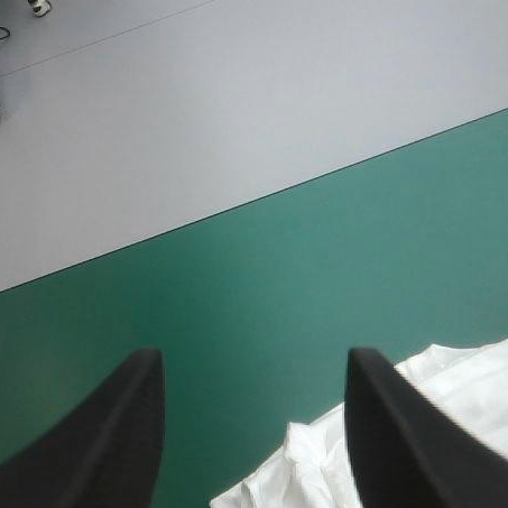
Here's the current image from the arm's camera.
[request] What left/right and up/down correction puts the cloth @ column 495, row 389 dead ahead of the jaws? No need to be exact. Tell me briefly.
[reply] Approximately 20 centimetres right and 20 centimetres down.
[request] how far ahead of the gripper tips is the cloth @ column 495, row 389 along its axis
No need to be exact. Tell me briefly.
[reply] Roughly 28 centimetres ahead of the tips.
